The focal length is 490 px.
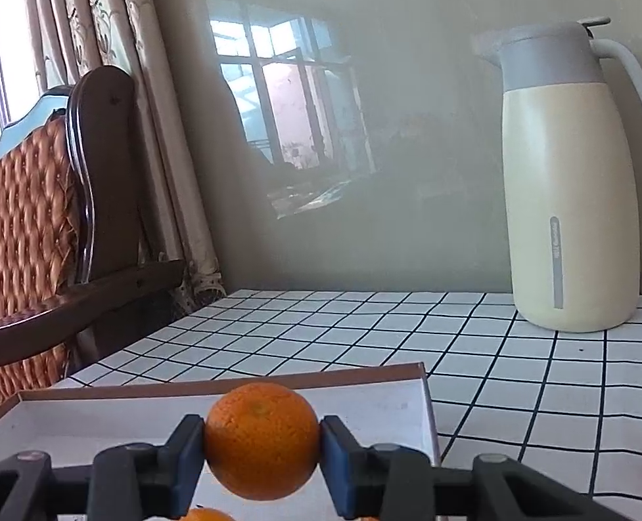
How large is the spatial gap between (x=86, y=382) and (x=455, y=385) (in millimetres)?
376

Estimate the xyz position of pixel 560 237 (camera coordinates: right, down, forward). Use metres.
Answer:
(0.205, -0.023, 0.383)

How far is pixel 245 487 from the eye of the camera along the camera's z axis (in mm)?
115

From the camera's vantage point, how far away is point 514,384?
0.34 metres

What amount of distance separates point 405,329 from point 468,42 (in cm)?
33.4

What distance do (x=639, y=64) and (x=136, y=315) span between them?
0.70 m

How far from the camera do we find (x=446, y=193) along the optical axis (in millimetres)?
576

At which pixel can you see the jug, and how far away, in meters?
[570, 180], 0.372 meters

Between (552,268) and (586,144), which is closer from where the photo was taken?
(586,144)

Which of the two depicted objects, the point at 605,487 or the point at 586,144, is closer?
the point at 605,487

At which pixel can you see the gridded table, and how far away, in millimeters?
(537,350), 383 millimeters

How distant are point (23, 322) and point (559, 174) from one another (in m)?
0.59

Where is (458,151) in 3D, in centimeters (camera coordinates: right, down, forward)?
(16.3, -13.0, 55.5)

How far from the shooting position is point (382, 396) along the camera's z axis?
0.998 ft

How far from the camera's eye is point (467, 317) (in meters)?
0.48

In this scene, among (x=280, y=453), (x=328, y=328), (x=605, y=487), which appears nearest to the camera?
(x=280, y=453)

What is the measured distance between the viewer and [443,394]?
0.35 m

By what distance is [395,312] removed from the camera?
53.2 cm

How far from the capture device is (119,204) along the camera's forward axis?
2.321 feet
